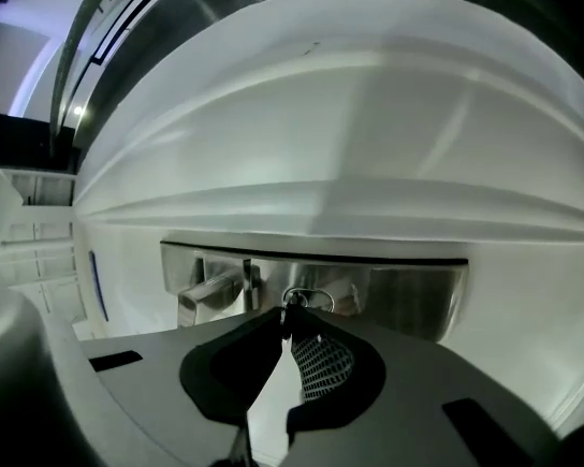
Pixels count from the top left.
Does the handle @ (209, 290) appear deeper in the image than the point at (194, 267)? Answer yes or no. No.
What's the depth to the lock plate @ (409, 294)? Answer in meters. 0.102 m.
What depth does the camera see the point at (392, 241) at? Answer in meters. 0.109 m.
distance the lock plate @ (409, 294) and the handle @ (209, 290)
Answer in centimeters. 15.2 cm.
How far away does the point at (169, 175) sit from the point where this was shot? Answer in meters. 0.118 m.
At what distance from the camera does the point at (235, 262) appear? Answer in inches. 5.5 in.
